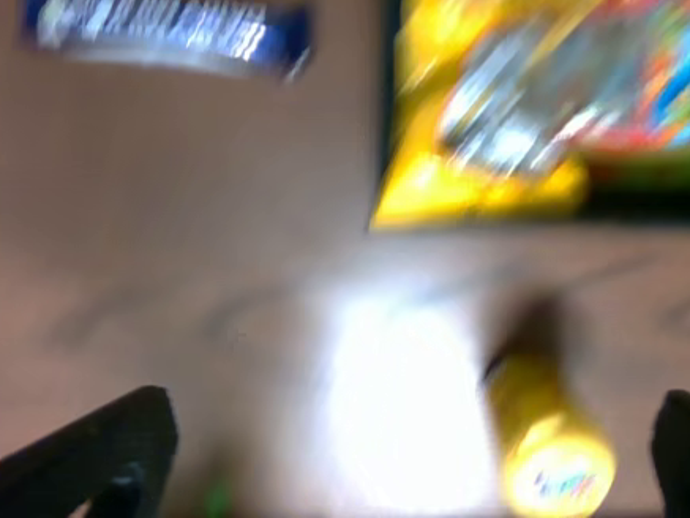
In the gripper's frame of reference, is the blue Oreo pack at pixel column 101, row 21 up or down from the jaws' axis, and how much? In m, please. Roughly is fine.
It's 0.06 metres up.
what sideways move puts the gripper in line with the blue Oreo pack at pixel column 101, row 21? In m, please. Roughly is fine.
0.16 metres to the left, approximately.
